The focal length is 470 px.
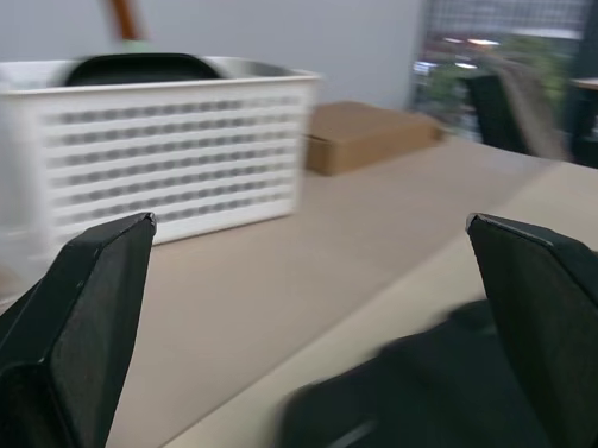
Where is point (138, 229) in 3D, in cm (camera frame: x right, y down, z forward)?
(-3.2, 0.1, 9.2)

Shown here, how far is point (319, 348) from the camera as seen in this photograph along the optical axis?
275 mm

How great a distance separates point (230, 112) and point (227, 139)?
2.2 centimetres

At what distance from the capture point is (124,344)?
8.3 cm

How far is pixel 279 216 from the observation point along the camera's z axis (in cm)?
44.0

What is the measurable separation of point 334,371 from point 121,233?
7.74 inches

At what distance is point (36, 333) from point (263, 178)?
1.175 ft

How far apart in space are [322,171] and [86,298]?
521 millimetres

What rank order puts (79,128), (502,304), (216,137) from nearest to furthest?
1. (502,304)
2. (79,128)
3. (216,137)

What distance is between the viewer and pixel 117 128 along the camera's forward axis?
323mm

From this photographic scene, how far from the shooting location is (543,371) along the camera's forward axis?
0.078 meters

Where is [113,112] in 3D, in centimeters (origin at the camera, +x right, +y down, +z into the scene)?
(-12.9, -7.7, 31.7)

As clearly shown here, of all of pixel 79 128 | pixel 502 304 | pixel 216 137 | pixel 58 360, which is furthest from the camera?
pixel 216 137

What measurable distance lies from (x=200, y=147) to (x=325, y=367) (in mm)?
198

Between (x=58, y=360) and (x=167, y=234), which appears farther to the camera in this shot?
(x=167, y=234)

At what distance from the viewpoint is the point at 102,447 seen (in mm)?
73

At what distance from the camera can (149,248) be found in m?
0.100

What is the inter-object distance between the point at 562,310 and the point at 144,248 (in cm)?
7.6

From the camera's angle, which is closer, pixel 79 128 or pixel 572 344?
pixel 572 344

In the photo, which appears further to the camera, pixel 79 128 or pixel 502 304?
pixel 79 128

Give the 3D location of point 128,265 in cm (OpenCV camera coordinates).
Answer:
(-3.1, 0.8, 8.6)

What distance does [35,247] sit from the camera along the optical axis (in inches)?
12.85

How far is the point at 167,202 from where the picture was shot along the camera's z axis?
1.204ft
